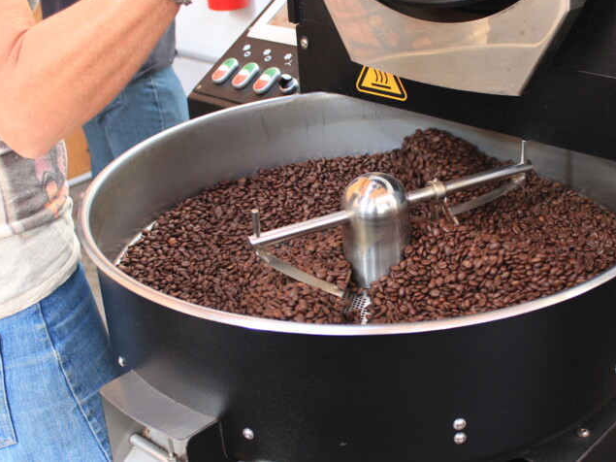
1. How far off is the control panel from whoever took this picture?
6.2 feet.
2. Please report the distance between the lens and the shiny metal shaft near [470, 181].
4.7 feet.
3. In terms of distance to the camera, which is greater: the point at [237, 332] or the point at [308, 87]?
The point at [308, 87].
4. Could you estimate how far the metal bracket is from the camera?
4.0 feet.
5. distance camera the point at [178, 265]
4.7 feet.
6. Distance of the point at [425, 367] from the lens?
3.8 feet.
